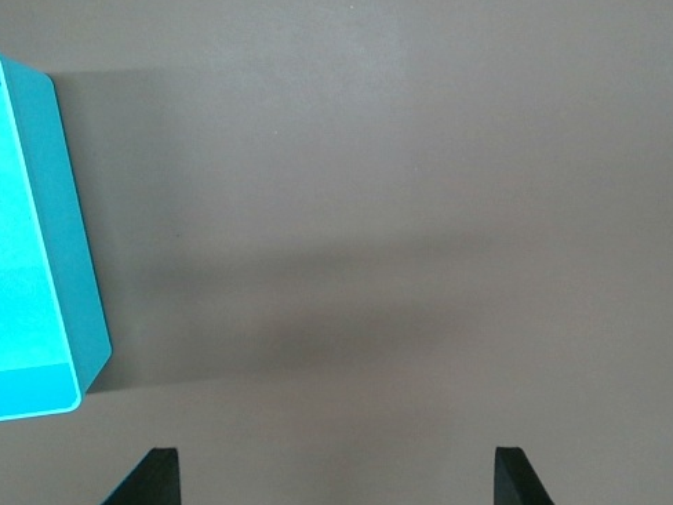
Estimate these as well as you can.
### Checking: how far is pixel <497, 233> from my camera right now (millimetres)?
It's 577 mm away.

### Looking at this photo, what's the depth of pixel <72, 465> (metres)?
It's roughly 0.629 m from the lens.

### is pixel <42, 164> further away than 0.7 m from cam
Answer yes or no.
No

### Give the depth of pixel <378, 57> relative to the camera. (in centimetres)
Somewhere near 53.4 cm.

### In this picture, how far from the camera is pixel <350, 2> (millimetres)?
Approximately 522 mm.

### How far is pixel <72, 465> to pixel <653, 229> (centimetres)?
Roughly 71.5 cm in a straight line.

